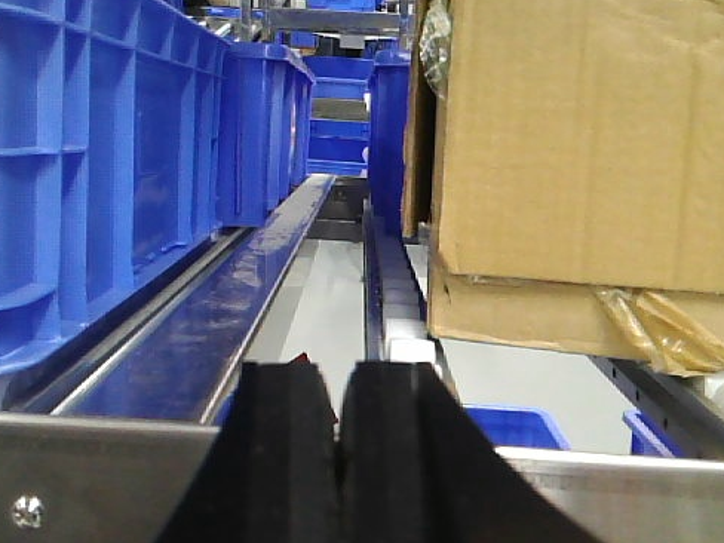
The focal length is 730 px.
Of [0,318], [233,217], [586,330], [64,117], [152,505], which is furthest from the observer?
[233,217]

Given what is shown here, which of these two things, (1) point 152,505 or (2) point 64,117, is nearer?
(1) point 152,505

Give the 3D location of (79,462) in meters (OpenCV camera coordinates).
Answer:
(-0.073, 0.049, 0.189)

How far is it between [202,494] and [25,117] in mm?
222

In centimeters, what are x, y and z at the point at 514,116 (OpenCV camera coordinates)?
(7.0, -7.1, 33.4)

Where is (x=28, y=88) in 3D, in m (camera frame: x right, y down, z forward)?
(-0.122, -0.067, 0.260)

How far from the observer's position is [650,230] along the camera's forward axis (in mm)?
336

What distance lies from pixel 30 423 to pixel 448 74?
23.2 cm

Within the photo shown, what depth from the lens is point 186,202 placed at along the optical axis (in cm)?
52.0

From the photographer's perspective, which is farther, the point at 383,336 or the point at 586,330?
the point at 383,336

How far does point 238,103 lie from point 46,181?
0.38m

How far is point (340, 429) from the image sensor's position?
0.10 meters

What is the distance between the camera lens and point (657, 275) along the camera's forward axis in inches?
13.37

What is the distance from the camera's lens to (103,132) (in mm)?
336

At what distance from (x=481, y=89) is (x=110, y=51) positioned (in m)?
0.17

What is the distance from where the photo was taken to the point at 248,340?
0.31 metres

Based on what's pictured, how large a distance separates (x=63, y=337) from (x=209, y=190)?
12.33 inches

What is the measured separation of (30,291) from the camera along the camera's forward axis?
0.28 meters

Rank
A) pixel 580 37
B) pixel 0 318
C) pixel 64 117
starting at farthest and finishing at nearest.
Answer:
pixel 580 37, pixel 64 117, pixel 0 318

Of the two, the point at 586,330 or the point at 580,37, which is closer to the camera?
the point at 580,37

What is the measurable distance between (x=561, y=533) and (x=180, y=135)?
17.91 inches

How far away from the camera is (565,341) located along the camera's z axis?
1.175 feet

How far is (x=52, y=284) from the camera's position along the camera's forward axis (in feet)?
0.95
